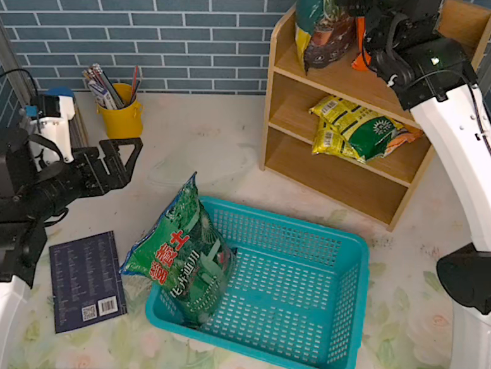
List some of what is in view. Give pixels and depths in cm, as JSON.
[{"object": "yellow green fertilizer bag", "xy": [343, 128], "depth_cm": 88.6}, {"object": "yellow pen cup", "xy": [121, 124], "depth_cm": 111.0}]
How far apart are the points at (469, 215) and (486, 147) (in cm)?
7.9
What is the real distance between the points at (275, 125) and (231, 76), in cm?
30.1
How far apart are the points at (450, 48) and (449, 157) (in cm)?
12.4
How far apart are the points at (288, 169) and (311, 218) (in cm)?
12.8
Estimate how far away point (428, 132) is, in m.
0.529
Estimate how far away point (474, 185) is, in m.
0.501
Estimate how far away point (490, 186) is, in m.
0.497
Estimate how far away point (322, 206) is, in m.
1.033
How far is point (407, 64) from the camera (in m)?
0.521
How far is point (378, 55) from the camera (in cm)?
53.5
